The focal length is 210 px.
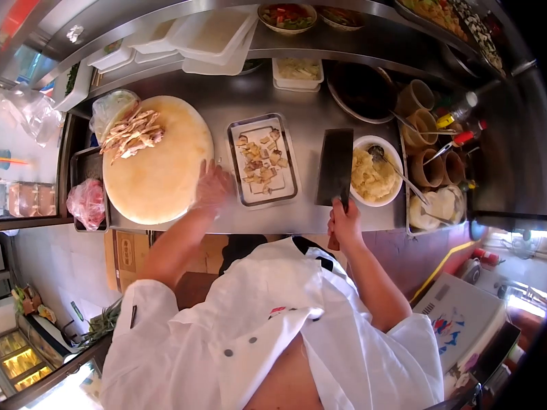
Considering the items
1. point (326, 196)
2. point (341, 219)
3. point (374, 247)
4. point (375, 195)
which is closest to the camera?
point (341, 219)

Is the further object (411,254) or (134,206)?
(411,254)

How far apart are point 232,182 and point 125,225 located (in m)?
0.526

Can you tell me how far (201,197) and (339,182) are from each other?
36.5 centimetres

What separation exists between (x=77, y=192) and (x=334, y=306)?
0.986 metres

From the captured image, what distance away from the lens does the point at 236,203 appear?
726 mm

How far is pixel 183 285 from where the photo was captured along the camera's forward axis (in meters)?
1.677

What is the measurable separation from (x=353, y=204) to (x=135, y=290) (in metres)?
0.510

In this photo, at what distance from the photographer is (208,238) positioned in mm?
1540

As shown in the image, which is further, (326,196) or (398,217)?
(398,217)

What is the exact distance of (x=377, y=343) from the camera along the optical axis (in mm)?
214

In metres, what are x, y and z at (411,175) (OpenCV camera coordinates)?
(0.542, -0.104, 0.683)

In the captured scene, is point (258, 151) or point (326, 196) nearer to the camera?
point (326, 196)

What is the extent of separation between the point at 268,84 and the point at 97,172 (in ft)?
2.752

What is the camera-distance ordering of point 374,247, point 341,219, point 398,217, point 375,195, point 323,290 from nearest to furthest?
point 323,290 < point 341,219 < point 375,195 < point 398,217 < point 374,247

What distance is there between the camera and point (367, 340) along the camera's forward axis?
8.64 inches

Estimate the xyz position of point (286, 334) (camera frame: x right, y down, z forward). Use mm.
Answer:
(21, 154, 216)

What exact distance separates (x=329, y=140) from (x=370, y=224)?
15.23 inches

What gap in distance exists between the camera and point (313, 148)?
2.461 ft

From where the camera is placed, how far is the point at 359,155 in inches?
24.01

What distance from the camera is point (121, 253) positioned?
1.537 metres

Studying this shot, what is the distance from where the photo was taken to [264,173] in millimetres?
666

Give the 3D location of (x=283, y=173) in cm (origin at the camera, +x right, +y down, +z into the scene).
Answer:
(3.4, -10.1, 68.2)
